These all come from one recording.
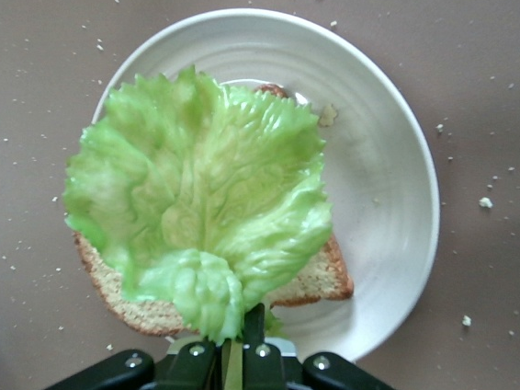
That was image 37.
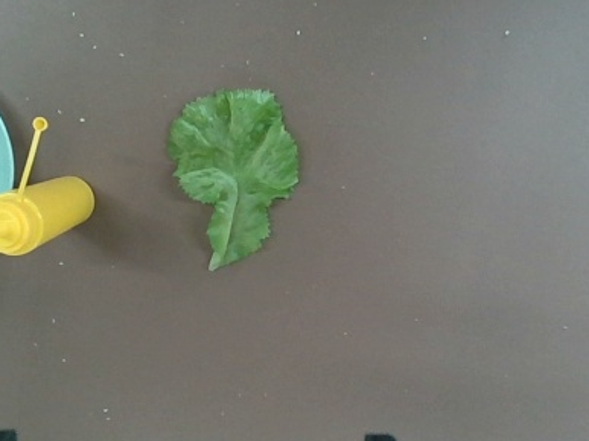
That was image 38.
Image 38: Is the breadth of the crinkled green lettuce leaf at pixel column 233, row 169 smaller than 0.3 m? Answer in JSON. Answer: {"result": true}
